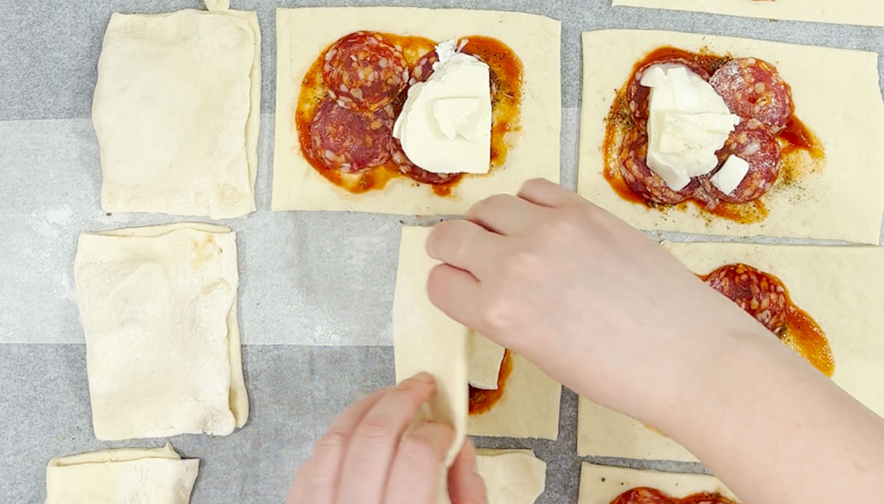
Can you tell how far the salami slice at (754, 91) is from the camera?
0.394 m
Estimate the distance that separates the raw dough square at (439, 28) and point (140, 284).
0.183 m
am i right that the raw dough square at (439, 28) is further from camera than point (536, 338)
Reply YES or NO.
YES
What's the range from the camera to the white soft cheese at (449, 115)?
0.378 m
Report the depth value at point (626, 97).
0.402 m
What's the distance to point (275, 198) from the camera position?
0.399 m
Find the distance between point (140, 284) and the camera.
0.391 m
